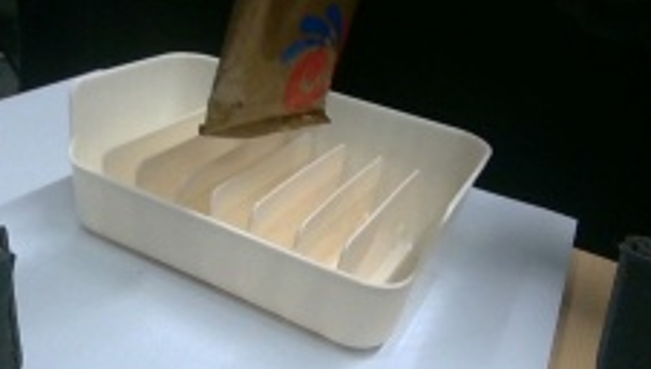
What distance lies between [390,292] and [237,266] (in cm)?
8.5

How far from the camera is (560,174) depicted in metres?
0.78

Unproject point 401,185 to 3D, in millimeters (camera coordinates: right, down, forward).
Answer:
(45, 2, 388)

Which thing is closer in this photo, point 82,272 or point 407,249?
point 82,272

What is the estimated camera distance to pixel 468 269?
44.2 cm

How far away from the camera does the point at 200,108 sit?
46.9cm

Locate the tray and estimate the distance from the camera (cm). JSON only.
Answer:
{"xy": [260, 275], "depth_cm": 33.3}

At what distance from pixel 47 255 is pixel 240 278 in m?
0.12

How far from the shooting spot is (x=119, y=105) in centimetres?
40.7

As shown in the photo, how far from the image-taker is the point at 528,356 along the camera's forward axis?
36.5 cm

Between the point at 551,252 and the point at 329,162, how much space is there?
197 mm

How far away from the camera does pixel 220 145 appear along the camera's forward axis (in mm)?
408

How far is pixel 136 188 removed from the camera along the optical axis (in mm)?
348

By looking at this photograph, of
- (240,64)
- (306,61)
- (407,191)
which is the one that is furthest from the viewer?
(407,191)

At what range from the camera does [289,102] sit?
0.34 meters

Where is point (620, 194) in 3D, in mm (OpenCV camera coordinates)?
(331, 14, 753)

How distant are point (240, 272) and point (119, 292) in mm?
71
